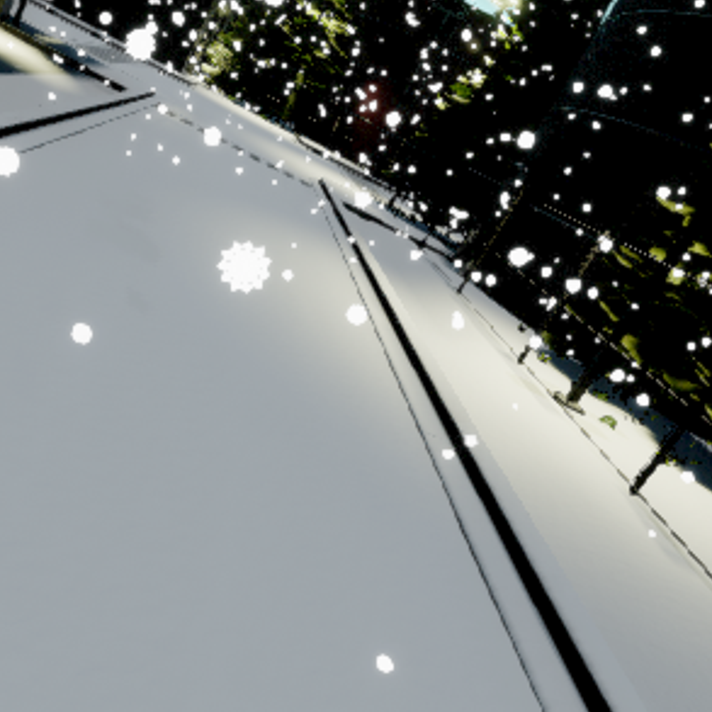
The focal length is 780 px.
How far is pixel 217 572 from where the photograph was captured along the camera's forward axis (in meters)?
5.02

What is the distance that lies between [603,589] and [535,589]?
1.99 meters

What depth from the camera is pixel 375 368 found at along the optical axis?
37.3ft

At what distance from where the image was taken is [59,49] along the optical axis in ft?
83.3

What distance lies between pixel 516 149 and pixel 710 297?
1645cm

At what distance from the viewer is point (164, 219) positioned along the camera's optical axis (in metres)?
12.7

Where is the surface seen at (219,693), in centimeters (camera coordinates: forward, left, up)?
(411, 74, -178)

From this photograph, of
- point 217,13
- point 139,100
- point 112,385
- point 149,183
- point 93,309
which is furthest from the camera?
point 217,13

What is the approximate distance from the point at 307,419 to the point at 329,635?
3.33 m

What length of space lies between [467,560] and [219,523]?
2717mm

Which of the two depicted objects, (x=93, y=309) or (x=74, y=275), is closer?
(x=93, y=309)

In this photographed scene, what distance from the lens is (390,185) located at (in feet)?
173

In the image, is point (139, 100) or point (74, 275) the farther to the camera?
point (139, 100)

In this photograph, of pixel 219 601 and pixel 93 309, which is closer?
pixel 219 601

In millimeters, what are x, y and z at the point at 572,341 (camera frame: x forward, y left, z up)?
(20880, -5313, 417)

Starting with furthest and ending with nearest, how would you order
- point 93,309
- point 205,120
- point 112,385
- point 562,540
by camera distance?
point 205,120
point 562,540
point 93,309
point 112,385

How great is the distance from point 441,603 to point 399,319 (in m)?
8.01

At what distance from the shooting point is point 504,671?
5.95 meters

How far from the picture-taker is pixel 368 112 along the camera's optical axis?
53920mm

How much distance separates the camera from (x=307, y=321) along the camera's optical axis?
38.4 feet

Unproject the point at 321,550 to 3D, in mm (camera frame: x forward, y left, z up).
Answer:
(6002, 298, -1471)

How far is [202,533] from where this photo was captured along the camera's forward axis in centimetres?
531

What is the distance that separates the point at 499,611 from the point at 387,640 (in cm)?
160
